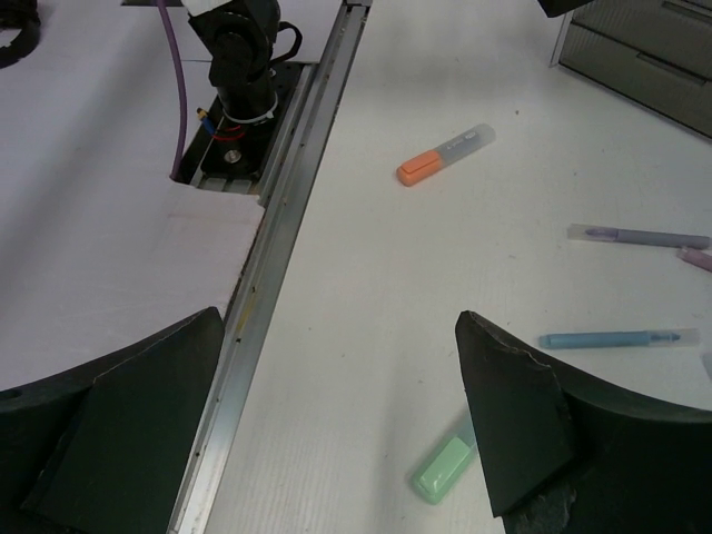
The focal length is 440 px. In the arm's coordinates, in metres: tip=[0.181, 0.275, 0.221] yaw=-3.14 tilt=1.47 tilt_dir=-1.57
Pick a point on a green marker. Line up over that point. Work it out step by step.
Green marker: pixel (445, 467)
Where the gripper would land: (361, 449)
Offset right in the picture ~ 0.059 m
Offset up in the picture ~ -0.015 m
Picture right, in the arm's axes = (cos(yaw), sin(yaw)) = (cos(-3.14), sin(-3.14)) = (-1.000, -0.002)
Picture up, in the arm's axes = (-sin(yaw), cos(yaw)) = (0.002, -1.000)
Move = offset right * picture right + offset up * picture up = 0.059 * (-1.000, -0.002) + (-0.015) * (0.002, -1.000) = (-0.059, 0.015) m
Target = tip + move = (0.181, 0.275) + (-0.059, 0.015) = (0.122, 0.290) m
Length of the move = sqrt((-0.059)**2 + 0.015**2) = 0.061 m
Lined up to begin with (within 0.02 m)? 0.061 >= 0.02, so no
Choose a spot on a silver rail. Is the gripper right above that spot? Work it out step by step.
Silver rail: pixel (278, 256)
Where the gripper would land: (361, 449)
Offset right in the picture ~ -0.081 m
Offset up in the picture ~ 0.181 m
Picture right, in the arm's axes = (cos(yaw), sin(yaw)) = (cos(-3.14), sin(-3.14)) = (-1.000, -0.002)
Picture up, in the arm's axes = (-sin(yaw), cos(yaw)) = (0.002, -1.000)
Move = offset right * picture right + offset up * picture up = -0.081 * (-1.000, -0.002) + 0.181 * (0.002, -1.000) = (0.081, -0.181) m
Target = tip + move = (0.181, 0.275) + (0.081, -0.181) = (0.262, 0.094) m
Length of the move = sqrt(0.081**2 + (-0.181)**2) = 0.198 m
Lined up (within 0.02 m)? 0.198 >= 0.02, so no
